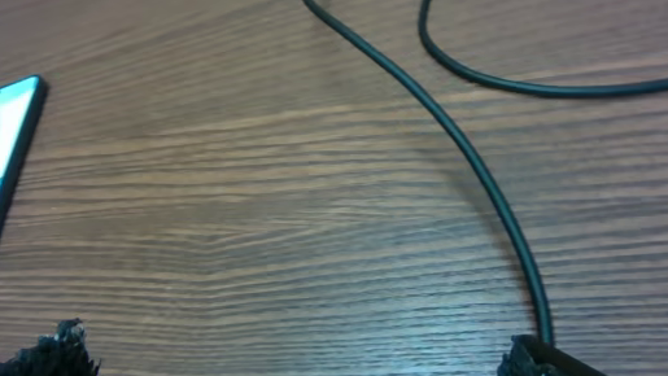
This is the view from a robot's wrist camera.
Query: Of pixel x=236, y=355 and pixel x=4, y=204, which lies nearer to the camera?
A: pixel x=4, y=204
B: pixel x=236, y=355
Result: B
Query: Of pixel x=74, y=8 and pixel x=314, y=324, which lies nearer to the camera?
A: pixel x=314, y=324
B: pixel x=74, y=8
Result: A
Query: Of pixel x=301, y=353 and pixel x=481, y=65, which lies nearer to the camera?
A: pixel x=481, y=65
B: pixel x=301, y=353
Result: B
